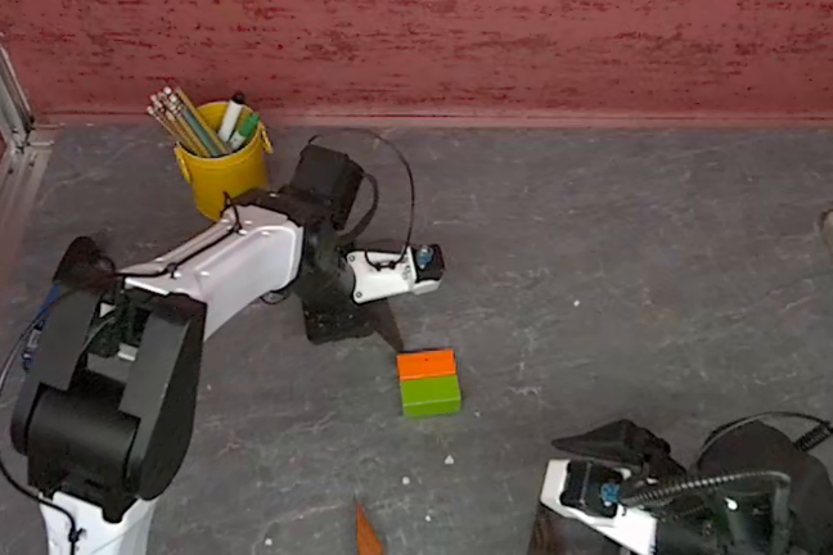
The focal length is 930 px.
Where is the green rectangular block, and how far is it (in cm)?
(419, 400), 94.3 cm
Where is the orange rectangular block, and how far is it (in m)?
(422, 362), 0.977 m
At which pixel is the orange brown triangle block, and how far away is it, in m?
(372, 549), 0.853 m
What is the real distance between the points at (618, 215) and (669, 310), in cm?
14.3
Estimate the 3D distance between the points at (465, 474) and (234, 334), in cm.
29.8
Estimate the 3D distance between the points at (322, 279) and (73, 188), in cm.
47.3
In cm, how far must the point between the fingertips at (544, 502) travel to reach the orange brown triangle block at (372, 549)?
19.9
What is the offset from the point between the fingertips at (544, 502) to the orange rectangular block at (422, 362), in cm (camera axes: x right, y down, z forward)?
-9.7, -7.2, 23.8
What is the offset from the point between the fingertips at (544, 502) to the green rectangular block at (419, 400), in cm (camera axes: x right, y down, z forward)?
-9.9, -4.0, 20.3
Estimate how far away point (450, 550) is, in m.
0.882
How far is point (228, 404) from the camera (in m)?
0.977
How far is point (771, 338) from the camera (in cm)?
103.6
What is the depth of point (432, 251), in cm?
90.6
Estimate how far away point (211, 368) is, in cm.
100.2
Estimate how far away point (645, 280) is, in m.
1.081
